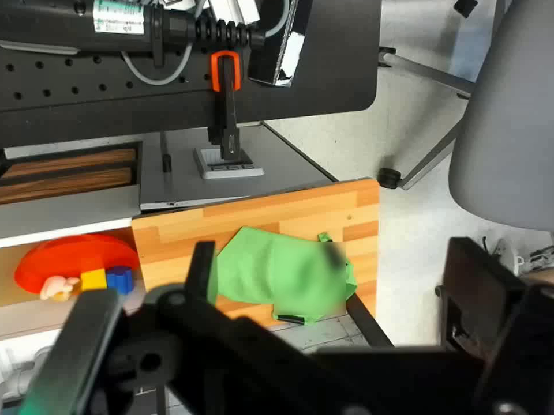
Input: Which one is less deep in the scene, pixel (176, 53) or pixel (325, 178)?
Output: pixel (176, 53)
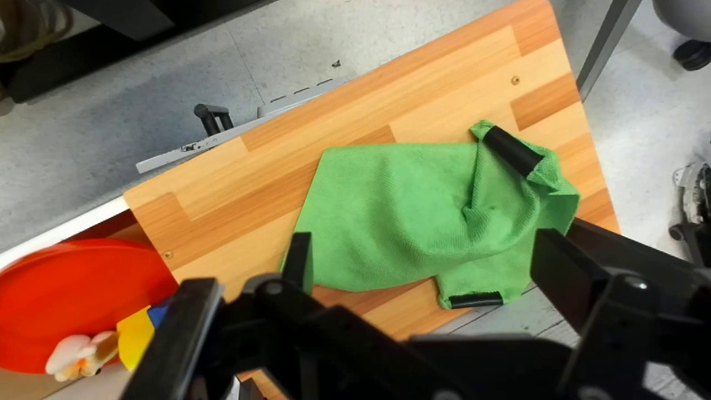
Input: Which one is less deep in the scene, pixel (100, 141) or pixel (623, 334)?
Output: pixel (623, 334)
